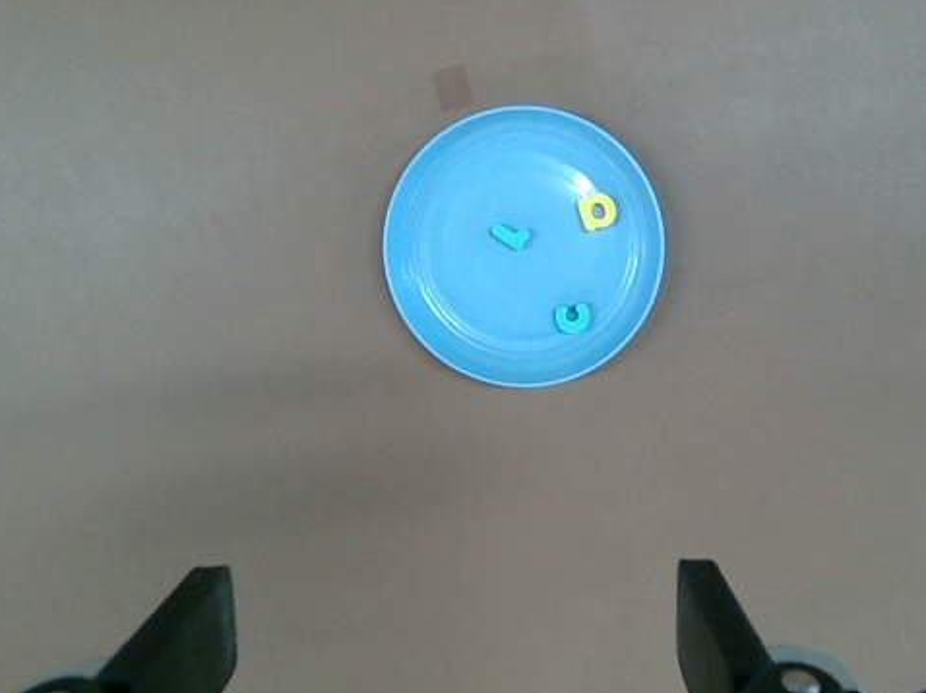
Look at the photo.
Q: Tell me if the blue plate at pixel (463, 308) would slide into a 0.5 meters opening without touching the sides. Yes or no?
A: Yes.
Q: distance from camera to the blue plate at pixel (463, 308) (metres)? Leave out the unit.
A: 0.550
